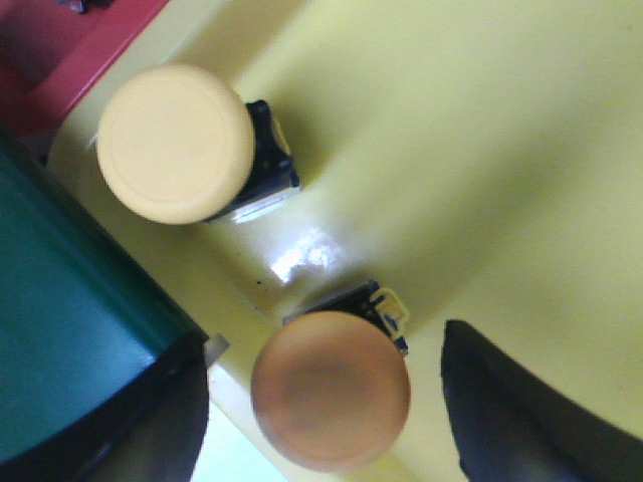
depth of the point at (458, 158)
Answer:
Around 188 mm.
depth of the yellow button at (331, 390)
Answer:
Around 112 mm.
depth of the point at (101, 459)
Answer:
Around 67 mm.
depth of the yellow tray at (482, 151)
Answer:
Around 187 mm.
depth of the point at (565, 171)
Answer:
Around 184 mm.
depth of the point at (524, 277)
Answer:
Around 186 mm.
